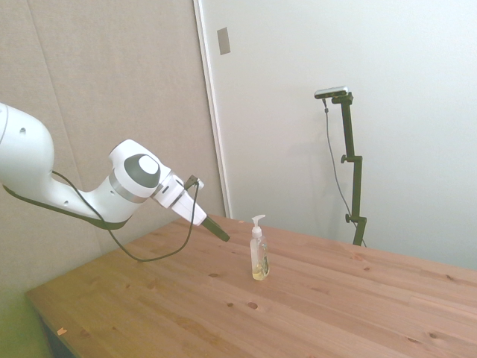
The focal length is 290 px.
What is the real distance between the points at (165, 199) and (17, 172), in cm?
28.6
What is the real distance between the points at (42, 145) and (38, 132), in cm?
2.0
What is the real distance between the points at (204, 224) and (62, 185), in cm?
31.8
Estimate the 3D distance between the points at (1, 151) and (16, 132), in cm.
3.3
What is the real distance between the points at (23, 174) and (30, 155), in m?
0.037
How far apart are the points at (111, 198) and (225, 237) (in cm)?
29.5
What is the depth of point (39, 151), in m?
0.449
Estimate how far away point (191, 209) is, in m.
0.674
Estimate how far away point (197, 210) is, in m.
0.677
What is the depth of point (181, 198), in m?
0.676
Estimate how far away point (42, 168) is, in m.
0.467
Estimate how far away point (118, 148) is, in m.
0.670
